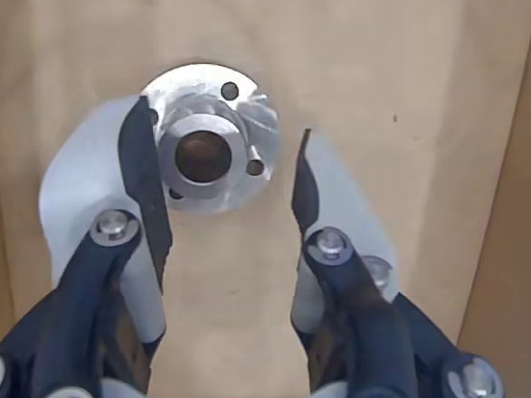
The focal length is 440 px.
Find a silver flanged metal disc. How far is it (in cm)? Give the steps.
Pixel: (257, 111)
Opposite edges: (199, 63), (234, 209)
Apparent span = sqrt((234 - 199)^2 + (209 - 63)^2) = 150 px
Actual span ≈ 5.5 cm
Depth = focal length * actual span / apparent span = 440 * 5.5 / 150 = 16.1 cm
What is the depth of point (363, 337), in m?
0.073
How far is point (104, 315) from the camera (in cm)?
7.8
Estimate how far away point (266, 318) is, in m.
0.201
